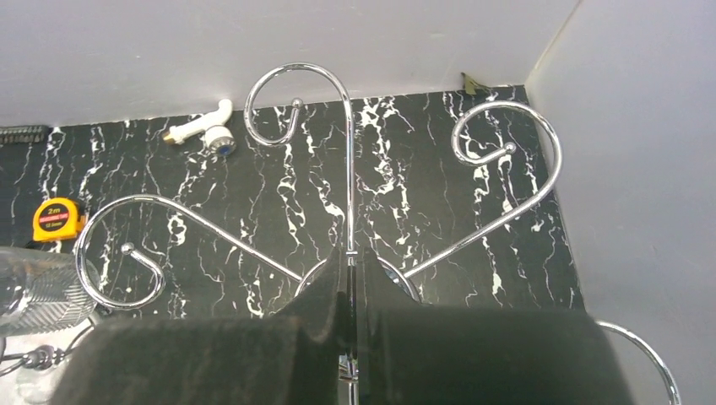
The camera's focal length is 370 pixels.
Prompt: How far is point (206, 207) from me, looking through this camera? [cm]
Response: Approximately 51.4 centimetres.

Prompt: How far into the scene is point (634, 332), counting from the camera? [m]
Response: Approximately 0.400 metres.

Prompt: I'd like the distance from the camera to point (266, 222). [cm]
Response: Approximately 50.9 centimetres.

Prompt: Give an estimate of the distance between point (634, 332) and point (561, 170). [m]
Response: Approximately 0.220 metres.

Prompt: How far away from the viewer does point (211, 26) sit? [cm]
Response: Approximately 41.9 centimetres.

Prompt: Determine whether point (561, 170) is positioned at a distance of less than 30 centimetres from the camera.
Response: No.

